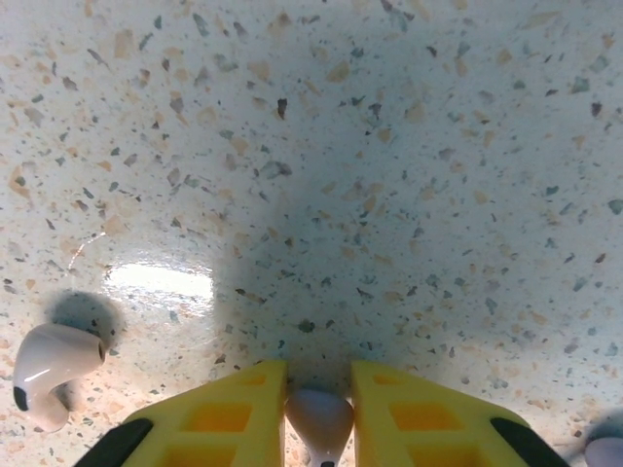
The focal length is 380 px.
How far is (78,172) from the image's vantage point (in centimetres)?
7.7

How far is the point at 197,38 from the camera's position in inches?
2.71

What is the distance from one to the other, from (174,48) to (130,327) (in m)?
0.062

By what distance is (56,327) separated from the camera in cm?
8.2

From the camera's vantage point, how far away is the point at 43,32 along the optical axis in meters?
0.069

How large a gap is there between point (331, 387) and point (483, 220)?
0.053m

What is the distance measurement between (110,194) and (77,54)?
0.087ft

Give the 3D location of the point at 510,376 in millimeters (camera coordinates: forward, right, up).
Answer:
(92, 48, -34)

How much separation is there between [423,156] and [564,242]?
0.119 feet

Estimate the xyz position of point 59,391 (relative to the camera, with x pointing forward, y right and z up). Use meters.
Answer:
(0.095, -0.064, -0.039)

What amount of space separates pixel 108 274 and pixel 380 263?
0.060m

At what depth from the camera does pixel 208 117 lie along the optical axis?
7.3cm

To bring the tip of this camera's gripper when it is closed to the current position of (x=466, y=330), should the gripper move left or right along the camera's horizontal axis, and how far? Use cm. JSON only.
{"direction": "right", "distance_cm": 3.4}

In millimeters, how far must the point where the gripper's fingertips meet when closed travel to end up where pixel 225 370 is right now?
23

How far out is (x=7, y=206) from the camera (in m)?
0.080

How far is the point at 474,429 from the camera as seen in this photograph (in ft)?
0.197

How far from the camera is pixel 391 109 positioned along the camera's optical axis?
7.2 cm

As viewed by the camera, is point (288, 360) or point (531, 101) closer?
point (531, 101)

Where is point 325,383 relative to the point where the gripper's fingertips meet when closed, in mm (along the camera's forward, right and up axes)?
(1, 2, -1)

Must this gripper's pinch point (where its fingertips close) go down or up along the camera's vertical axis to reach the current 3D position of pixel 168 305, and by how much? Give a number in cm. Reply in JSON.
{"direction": "up", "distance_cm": 1.9}

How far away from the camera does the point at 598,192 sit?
0.252 ft

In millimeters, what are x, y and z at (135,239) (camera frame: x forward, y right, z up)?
(82, -38, -1)
